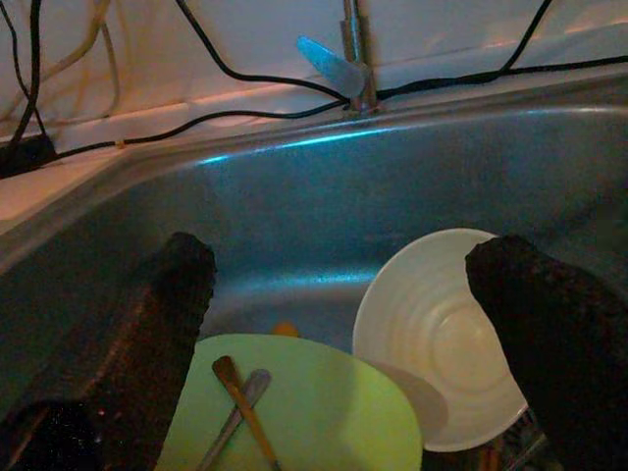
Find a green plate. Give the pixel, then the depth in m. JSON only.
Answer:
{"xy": [315, 413], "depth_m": 0.296}

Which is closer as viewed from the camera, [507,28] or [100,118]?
[507,28]

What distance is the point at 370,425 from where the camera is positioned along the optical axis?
0.913 feet

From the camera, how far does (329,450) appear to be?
0.885 feet

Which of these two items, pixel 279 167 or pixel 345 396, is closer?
pixel 345 396

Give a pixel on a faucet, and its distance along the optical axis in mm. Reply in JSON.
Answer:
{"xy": [353, 49], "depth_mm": 369}

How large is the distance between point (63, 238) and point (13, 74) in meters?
0.288

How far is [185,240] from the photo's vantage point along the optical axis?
0.311ft

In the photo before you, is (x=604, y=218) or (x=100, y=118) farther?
(x=100, y=118)

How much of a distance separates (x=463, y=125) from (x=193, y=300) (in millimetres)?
322

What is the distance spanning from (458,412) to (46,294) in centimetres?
29.8

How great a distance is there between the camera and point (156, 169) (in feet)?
1.270

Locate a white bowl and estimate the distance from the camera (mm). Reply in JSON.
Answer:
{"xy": [441, 343], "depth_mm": 309}

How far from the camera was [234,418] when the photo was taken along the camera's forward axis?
306 mm

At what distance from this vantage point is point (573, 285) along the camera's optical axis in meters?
0.069

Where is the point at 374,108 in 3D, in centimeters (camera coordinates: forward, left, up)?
(38.8, -6.1, 12.2)

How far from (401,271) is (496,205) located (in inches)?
4.50

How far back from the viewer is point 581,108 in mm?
312

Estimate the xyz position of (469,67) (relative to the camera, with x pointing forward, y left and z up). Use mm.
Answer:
(407, -164, 172)

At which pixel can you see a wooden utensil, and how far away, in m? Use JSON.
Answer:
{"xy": [245, 413], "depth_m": 0.305}

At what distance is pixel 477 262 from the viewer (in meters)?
0.097
